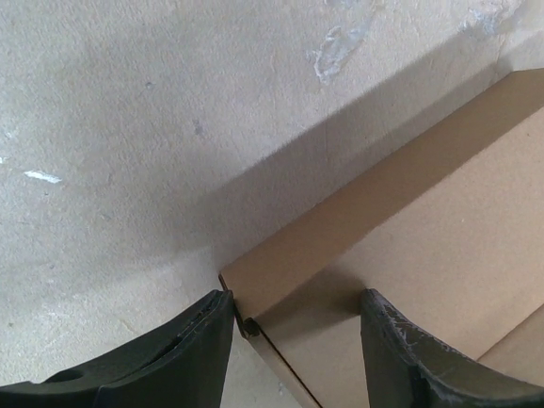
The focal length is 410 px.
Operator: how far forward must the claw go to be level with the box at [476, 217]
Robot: 30 mm ahead.
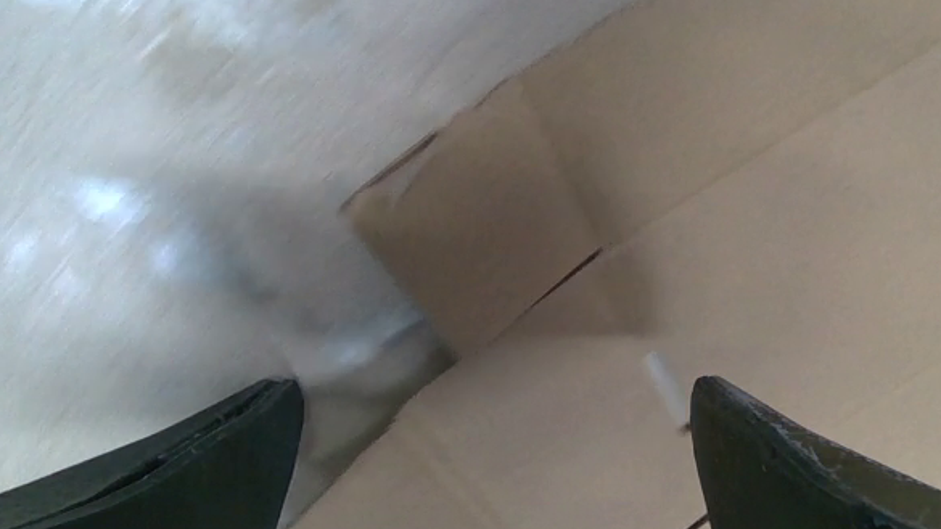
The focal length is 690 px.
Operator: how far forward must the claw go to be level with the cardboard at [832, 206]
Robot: 45 mm ahead.
